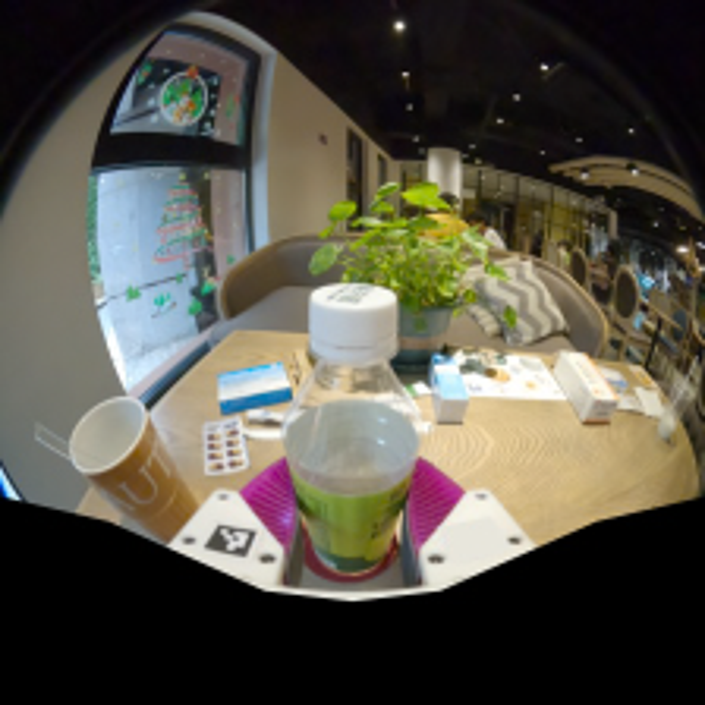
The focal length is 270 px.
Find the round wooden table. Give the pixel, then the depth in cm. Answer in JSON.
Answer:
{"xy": [552, 457], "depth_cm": 26.3}

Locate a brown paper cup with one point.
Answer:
(127, 467)

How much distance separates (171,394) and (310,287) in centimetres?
114.6

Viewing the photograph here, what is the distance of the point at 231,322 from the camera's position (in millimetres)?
1064

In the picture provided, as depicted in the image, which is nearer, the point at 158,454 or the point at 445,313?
the point at 158,454

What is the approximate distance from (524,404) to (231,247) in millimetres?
1595

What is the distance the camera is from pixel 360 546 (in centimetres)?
11.7

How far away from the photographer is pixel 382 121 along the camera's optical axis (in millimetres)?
3478

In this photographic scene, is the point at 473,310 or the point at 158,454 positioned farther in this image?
the point at 473,310

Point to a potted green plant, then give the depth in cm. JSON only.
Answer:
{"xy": [417, 247], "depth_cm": 35.9}

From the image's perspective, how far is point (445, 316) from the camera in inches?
15.92

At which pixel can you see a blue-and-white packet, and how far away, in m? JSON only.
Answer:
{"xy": [253, 385], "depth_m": 0.364}

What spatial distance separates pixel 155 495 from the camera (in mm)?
141

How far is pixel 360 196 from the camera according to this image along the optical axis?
3899mm

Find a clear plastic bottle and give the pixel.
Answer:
[354, 442]

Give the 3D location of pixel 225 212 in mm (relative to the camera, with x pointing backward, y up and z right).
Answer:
(-1280, 780, -728)

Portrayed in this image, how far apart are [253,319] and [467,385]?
91.7 centimetres

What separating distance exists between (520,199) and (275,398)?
21.390 feet

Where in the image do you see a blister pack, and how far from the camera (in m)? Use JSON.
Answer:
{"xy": [221, 448], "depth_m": 0.289}

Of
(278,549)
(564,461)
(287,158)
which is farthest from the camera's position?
(287,158)

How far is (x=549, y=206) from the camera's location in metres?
4.288

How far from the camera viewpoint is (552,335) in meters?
1.066

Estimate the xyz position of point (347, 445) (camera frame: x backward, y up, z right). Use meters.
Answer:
(-0.088, -0.031, -0.002)
